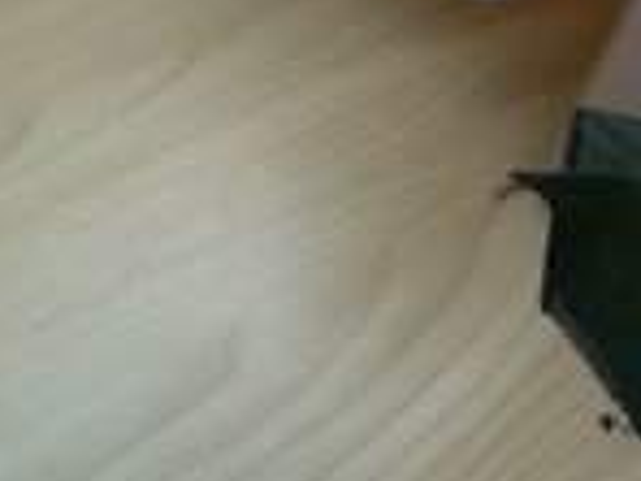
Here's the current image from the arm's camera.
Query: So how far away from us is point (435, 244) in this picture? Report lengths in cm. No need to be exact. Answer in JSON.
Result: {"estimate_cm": 29}
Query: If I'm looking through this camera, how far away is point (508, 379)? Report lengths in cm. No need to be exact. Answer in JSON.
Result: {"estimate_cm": 27}
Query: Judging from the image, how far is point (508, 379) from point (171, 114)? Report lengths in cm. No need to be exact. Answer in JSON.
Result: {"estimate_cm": 13}
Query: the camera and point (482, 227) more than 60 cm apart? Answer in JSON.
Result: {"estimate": false}
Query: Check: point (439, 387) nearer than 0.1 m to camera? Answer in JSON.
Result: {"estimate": false}
